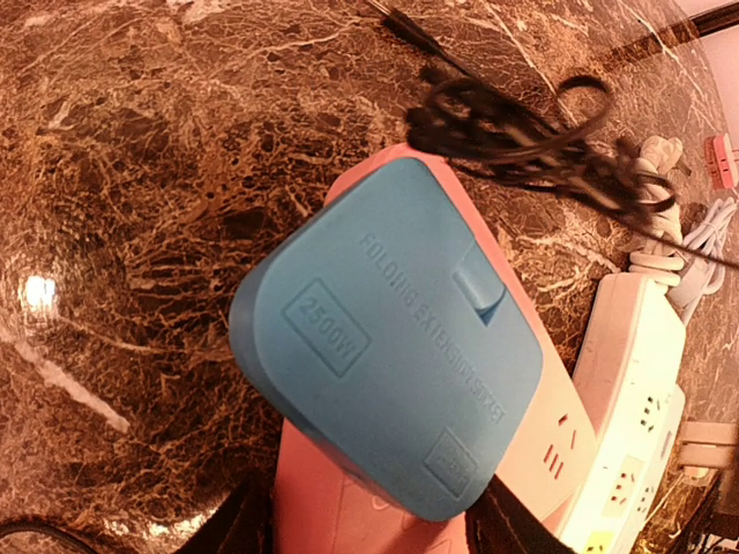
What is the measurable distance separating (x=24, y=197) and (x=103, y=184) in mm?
25

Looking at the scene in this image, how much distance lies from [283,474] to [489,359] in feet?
0.180

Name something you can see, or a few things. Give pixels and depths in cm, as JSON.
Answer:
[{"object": "blue adapter", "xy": [393, 347], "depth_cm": 6.6}]

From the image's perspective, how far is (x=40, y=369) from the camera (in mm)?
84

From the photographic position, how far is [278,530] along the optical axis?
8.1cm

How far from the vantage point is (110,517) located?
0.089 metres

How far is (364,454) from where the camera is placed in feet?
0.200

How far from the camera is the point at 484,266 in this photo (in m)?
0.082

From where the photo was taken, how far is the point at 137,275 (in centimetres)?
9.8

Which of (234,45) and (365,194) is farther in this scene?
(234,45)

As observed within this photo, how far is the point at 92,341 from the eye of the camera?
0.092m

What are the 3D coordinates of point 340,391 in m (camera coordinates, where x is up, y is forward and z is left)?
(-0.018, 0.060, 0.003)

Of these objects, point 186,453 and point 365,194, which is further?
point 186,453

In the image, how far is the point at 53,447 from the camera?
8.4cm

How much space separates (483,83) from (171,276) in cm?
14.5

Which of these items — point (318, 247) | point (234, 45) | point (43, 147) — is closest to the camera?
point (318, 247)

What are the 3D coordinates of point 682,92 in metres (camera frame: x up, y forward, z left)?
(0.195, 0.287, -0.340)

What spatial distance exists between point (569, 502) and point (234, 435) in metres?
0.140
